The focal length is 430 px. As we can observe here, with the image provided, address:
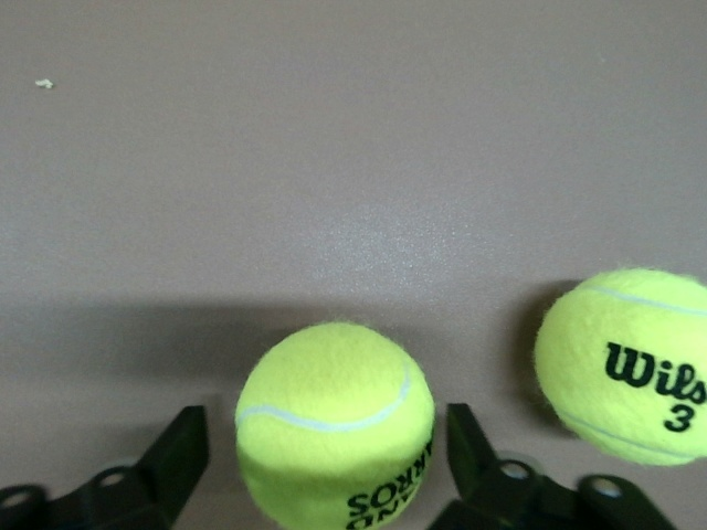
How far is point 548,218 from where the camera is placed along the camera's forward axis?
0.617 ft

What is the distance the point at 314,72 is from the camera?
7.25 inches

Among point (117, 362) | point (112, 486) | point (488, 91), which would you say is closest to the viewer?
point (112, 486)

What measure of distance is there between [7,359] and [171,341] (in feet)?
0.207

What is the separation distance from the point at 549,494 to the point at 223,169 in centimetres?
15.9

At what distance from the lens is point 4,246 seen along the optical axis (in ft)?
0.555

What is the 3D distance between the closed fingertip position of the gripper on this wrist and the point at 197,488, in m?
0.060

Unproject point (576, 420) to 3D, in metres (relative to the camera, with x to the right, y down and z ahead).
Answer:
(0.075, 0.052, 0.145)

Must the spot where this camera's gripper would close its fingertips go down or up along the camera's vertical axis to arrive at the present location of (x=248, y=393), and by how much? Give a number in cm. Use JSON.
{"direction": "up", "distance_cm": 2.1}

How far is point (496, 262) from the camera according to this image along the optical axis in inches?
7.27

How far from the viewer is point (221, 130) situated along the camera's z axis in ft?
0.588

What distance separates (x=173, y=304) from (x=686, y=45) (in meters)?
0.259

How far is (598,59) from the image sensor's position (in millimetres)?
195

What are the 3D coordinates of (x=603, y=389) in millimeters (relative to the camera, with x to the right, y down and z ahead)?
(78, 39, 134)

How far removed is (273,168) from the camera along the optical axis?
180 mm

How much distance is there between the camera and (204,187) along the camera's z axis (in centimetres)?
17.7

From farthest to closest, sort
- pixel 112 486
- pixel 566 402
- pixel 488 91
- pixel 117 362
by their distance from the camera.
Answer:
pixel 488 91 → pixel 117 362 → pixel 566 402 → pixel 112 486

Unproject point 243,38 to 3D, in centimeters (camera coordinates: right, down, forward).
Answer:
(-4.8, -9.9, 18.3)

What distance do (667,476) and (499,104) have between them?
0.588 ft

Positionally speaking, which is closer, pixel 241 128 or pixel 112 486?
pixel 112 486

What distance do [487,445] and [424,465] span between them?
0.067 ft

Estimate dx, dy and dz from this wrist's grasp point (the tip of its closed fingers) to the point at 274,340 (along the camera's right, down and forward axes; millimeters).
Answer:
(-23, -29, 11)

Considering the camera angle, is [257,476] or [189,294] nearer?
[257,476]

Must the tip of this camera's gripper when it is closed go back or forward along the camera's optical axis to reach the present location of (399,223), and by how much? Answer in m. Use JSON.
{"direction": "forward", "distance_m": 0.019}

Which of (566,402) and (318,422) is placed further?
(566,402)

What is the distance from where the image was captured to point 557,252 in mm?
187

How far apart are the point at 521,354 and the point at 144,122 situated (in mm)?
188
